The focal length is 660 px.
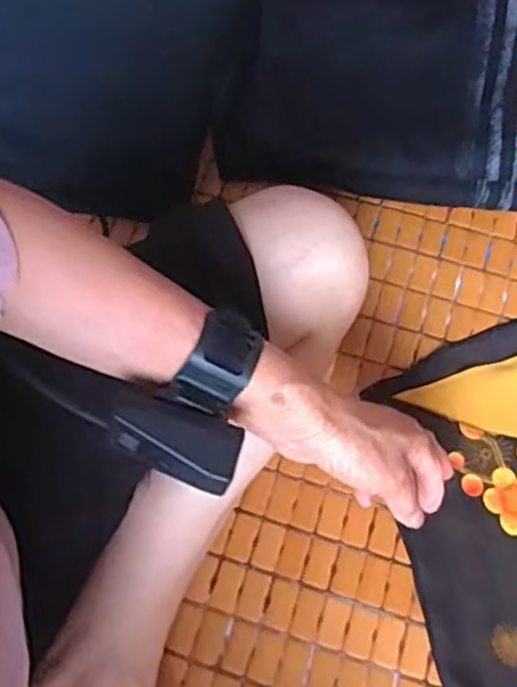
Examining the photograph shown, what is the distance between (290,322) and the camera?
0.430 m

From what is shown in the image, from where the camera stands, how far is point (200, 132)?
0.549 m

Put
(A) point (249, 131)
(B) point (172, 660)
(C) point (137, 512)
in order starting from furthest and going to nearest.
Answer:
(A) point (249, 131)
(B) point (172, 660)
(C) point (137, 512)

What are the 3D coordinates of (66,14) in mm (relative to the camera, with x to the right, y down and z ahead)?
(-177, -304, 586)

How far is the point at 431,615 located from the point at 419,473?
122mm

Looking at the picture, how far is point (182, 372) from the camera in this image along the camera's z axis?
358 millimetres

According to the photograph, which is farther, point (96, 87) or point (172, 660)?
point (96, 87)

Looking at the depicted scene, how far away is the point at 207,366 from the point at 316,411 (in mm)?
66

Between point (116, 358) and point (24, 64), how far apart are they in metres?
0.359

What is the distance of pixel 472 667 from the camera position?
18.92 inches

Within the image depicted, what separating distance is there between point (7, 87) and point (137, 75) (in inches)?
4.37

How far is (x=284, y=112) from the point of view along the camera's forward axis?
547mm

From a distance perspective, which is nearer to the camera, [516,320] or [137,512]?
[137,512]

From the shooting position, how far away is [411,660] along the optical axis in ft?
1.589

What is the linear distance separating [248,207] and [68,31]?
28.7cm

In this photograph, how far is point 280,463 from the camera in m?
0.522

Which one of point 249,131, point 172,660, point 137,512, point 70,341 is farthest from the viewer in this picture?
point 249,131

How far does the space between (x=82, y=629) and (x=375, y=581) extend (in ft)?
0.669

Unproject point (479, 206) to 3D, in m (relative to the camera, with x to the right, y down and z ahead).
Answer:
(0.190, -0.118, 0.545)

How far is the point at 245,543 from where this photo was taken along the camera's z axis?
1.677ft

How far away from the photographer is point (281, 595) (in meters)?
0.500

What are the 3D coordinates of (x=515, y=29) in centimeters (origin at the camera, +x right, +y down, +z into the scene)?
(22.3, -27.3, 53.6)

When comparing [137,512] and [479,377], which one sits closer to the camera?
[137,512]
